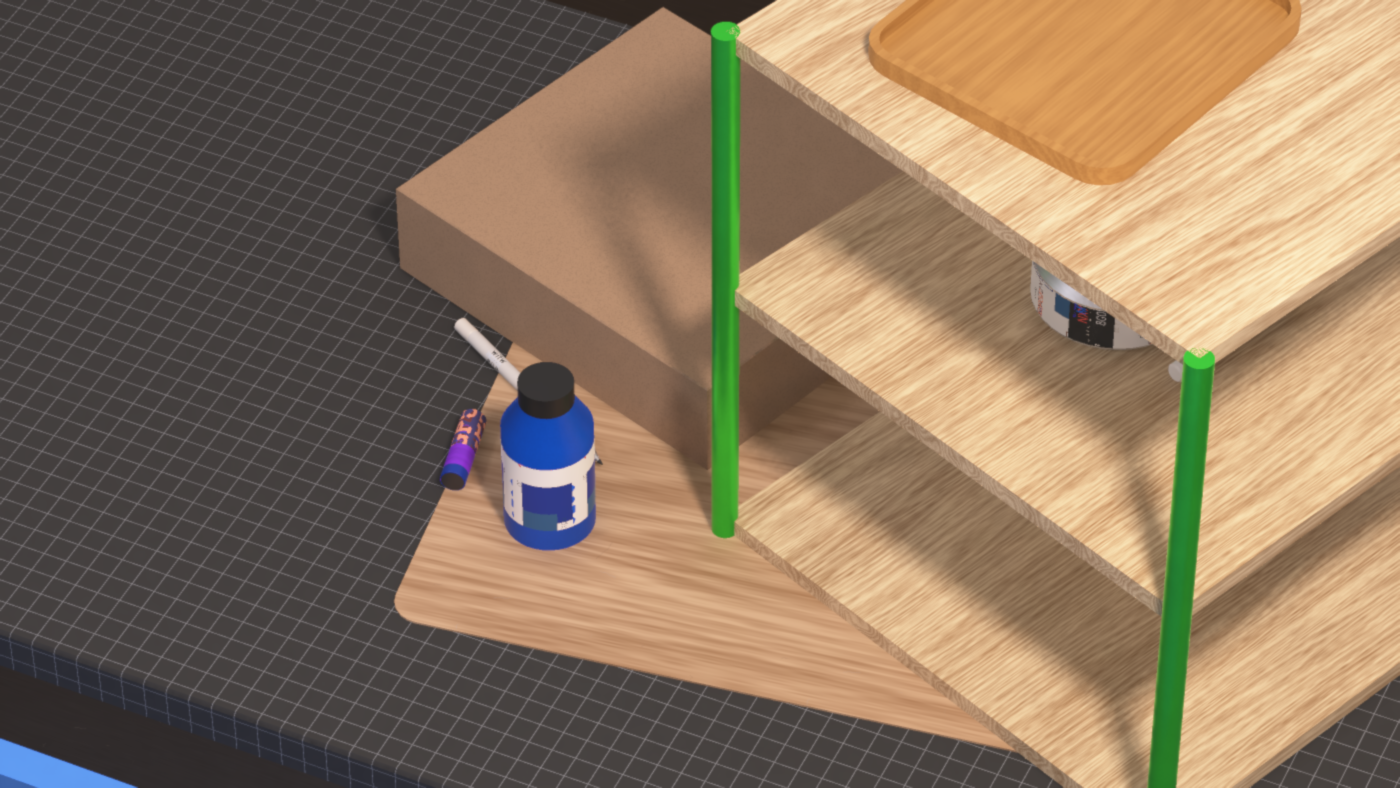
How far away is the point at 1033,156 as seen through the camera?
99.52 inches

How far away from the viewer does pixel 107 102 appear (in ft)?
10.14

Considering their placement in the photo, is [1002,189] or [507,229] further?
[507,229]

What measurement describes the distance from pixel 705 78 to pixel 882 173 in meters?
0.13

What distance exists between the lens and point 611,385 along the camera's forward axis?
9.485 feet

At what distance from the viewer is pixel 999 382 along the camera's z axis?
2.66 meters

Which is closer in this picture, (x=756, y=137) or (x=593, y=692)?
(x=593, y=692)

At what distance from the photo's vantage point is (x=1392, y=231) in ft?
8.19

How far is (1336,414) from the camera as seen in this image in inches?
104.01

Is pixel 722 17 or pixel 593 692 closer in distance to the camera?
pixel 593 692

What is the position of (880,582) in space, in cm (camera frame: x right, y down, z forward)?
(9.5, 9.9, 279.2)

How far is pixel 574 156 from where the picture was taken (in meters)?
2.96

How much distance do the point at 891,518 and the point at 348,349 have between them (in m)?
0.33

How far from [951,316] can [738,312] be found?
0.11m

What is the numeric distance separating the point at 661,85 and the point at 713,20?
1586mm

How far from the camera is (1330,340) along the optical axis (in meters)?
2.68

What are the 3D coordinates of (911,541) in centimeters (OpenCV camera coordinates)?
(11.2, 7.8, 281.4)

